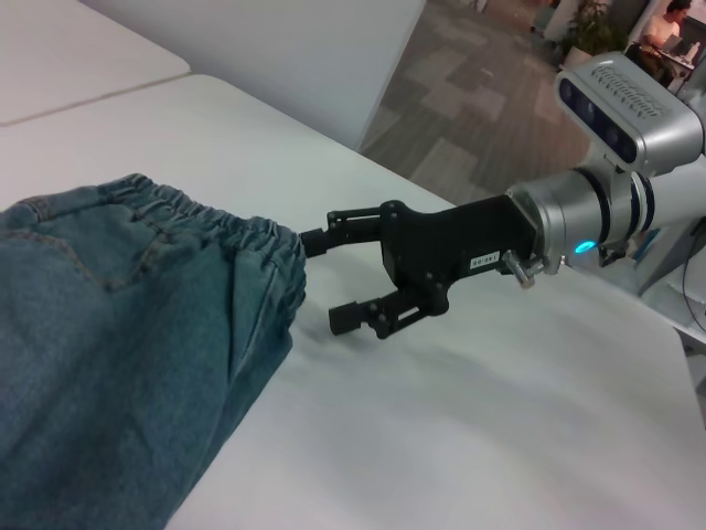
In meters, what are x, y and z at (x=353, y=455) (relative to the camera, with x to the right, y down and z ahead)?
(0.004, 0.102, 0.369)

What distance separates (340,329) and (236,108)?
0.389m

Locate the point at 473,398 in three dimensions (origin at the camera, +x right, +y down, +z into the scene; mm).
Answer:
(87, 87, 457)

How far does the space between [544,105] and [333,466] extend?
4.701 m

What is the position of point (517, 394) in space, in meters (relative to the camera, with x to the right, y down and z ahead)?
(0.123, 0.090, 0.482)

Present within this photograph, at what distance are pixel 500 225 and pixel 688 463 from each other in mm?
249

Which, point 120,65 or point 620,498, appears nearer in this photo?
point 620,498

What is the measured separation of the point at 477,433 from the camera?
1.403ft

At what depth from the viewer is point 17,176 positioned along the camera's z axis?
0.460 metres

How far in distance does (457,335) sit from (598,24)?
20.618 feet

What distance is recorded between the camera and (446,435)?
414 millimetres

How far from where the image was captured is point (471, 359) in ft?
1.629

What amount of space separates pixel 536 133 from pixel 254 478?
390.6 cm

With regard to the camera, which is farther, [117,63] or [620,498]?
[117,63]

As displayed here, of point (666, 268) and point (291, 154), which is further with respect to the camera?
point (666, 268)

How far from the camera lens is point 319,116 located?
784mm

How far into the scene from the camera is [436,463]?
390 mm

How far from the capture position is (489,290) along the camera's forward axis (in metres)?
0.602

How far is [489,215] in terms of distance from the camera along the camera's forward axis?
403 millimetres

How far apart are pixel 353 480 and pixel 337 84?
20.40 inches

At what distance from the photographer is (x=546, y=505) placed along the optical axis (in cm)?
39.9

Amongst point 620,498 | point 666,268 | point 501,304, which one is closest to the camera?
point 620,498

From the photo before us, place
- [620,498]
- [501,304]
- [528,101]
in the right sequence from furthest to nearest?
1. [528,101]
2. [501,304]
3. [620,498]
